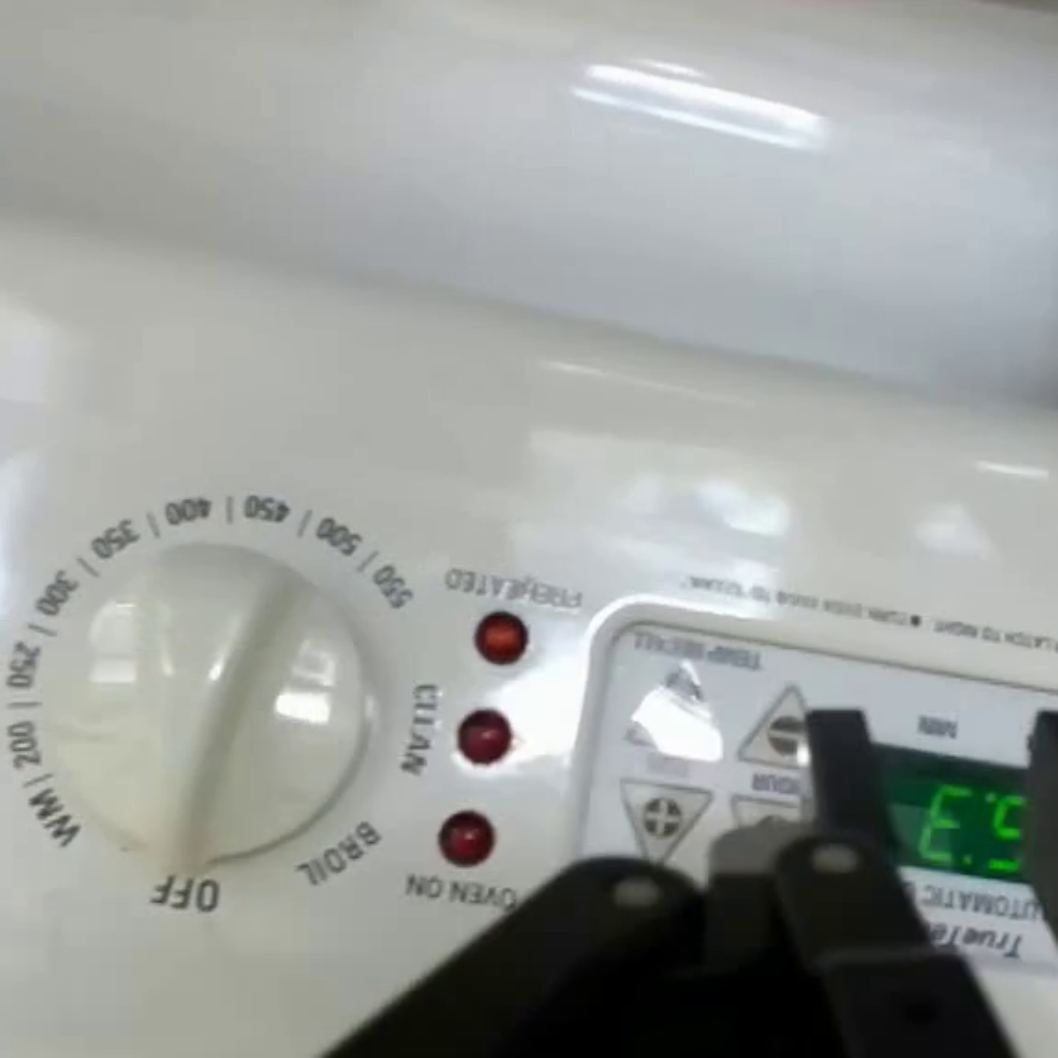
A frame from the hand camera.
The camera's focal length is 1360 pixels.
Input: For a two-finger grasp, how wide is the white oven knob at (204, 727)? Roughly is fine. Tell me briefly.
Output: Maybe 0.05 m.
Input: How far away from the viewer does the white oven knob at (204, 727) sit? Roughly is fine. Tell me briefly.
Output: Looks like 0.21 m.
